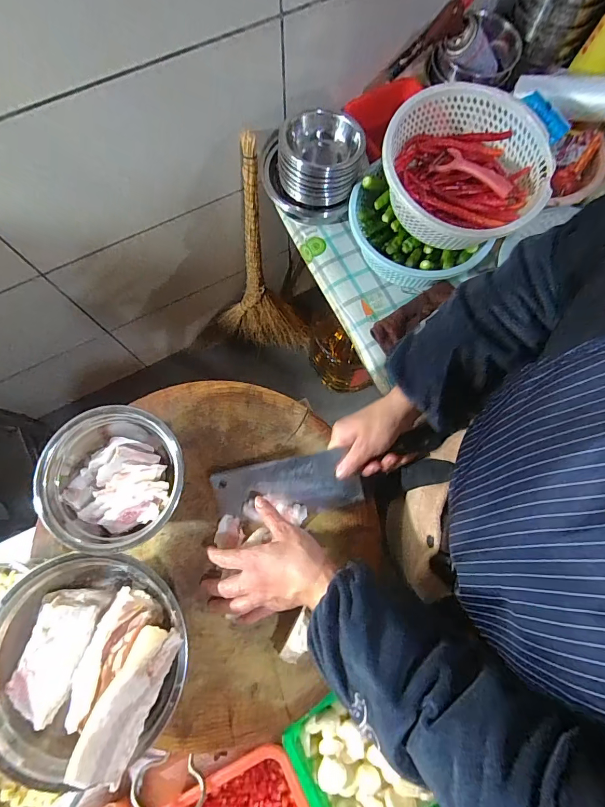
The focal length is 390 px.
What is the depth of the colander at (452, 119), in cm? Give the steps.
Edge pixels: (381, 162), (555, 162)
Real span ≈ 30.0 cm
Apparent span = 555 - 381 = 174 px
Distance = focal length * real span / apparent span = 390 * 30.0 / 174 = 67.2 cm
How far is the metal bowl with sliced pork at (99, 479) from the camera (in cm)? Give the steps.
Edge pixels: (33, 479), (183, 479)
Real span ≈ 17.6 cm
Apparent span = 183 - 33 = 150 px
Distance = focal length * real span / apparent span = 390 * 17.6 / 150 = 45.8 cm
